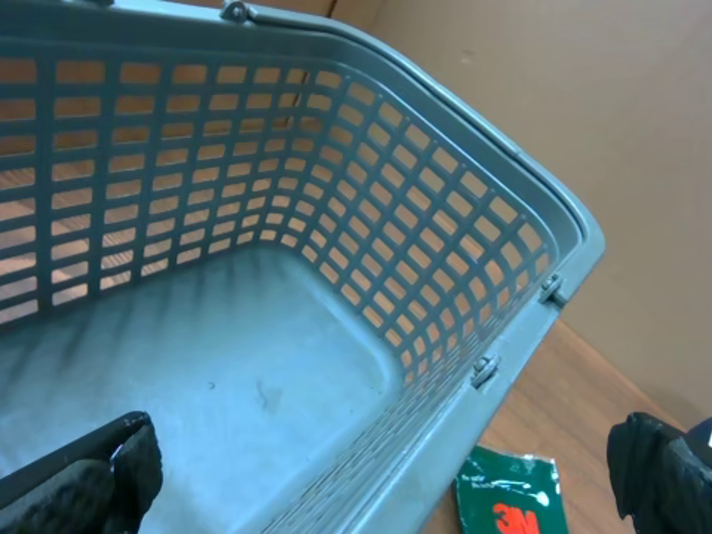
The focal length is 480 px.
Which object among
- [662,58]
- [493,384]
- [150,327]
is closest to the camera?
[493,384]

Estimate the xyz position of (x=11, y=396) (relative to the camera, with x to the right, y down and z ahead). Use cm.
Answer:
(-23.9, 9.1, 35.1)

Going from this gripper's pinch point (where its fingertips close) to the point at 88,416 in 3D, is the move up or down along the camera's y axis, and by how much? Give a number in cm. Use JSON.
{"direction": "down", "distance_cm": 7.5}

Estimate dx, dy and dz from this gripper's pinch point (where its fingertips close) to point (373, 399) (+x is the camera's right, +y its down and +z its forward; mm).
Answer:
(12, 97, 379)

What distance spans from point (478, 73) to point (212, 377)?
0.606 m

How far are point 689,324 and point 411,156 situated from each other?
533 millimetres

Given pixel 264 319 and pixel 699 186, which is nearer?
pixel 264 319

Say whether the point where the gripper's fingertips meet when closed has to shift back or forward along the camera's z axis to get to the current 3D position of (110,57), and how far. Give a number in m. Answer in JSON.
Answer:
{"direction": "forward", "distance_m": 0.200}

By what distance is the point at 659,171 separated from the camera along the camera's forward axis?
64.5 cm

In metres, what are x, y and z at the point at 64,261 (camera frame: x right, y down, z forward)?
(-0.223, -0.004, 0.384)

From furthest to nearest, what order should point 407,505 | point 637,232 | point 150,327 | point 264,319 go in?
point 637,232 → point 264,319 → point 150,327 → point 407,505

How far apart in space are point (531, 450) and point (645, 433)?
531 millimetres

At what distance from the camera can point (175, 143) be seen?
0.380 m

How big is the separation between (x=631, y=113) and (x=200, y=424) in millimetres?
661

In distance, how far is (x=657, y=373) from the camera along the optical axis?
731 millimetres

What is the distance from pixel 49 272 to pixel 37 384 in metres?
0.083

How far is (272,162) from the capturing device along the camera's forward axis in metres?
0.489

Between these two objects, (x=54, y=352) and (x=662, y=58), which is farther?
(x=662, y=58)

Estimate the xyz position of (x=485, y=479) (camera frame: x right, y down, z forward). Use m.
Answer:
(0.132, 0.215, 0.476)

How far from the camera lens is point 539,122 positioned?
71.8 centimetres

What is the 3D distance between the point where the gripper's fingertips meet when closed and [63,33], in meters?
0.289

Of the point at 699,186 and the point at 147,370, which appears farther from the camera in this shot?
the point at 699,186

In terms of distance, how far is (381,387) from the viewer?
48.8 centimetres

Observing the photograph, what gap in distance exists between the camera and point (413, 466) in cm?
16.0

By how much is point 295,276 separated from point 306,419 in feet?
0.563

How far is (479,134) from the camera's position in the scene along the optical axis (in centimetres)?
40.9

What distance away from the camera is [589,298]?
2.489ft
